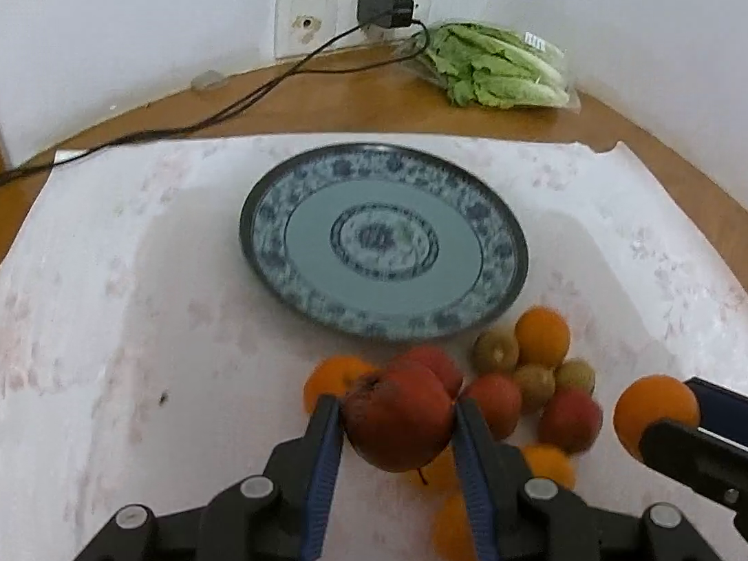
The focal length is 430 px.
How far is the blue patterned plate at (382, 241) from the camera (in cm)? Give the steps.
True span ~ 17.3 cm
Edge pixels: (240, 219), (527, 264)
Apparent span = sqrt((527 - 240)**2 + (264 - 219)**2) = 291 px
Distance = focal length * true span / apparent span = 430 * 17.3 / 291 = 25.6 cm
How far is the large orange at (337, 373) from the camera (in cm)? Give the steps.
True span ~ 3.0 cm
Edge pixels: (303, 401), (359, 357)
Apparent span = sqrt((359 - 303)**2 + (401 - 357)**2) = 71 px
Distance = focal length * true span / apparent span = 430 * 3.0 / 71 = 18.2 cm
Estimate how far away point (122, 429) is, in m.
0.161
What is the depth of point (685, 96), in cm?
46.7
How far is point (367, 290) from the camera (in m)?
0.233
